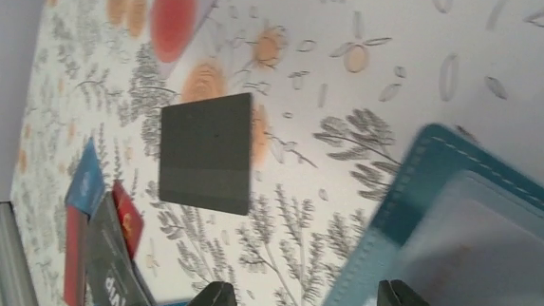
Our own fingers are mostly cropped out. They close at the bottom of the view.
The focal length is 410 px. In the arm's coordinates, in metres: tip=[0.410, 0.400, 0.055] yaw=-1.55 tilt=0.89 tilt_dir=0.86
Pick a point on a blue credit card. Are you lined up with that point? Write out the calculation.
Blue credit card: pixel (84, 193)
Where the gripper would land, going straight down: (386, 282)
Error right in the picture ~ -0.285 m
Error up in the picture ~ 0.029 m
Picture right, in the arm's axes = (cos(yaw), sin(yaw)) = (cos(-1.55), sin(-1.55)) = (0.021, -1.000)
Picture up, in the arm's axes = (-sin(yaw), cos(yaw)) = (1.000, 0.021)
Move = error right * picture right + error up * picture up = -0.285 * (0.021, -1.000) + 0.029 * (1.000, 0.021) = (0.023, 0.286) m
Target = tip + move = (0.410, 0.400) + (0.023, 0.286) = (0.433, 0.686) m
Distance to move = sqrt(0.023**2 + 0.286**2) = 0.287 m
Lined up (within 0.02 m)? 0.287 >= 0.02, so no
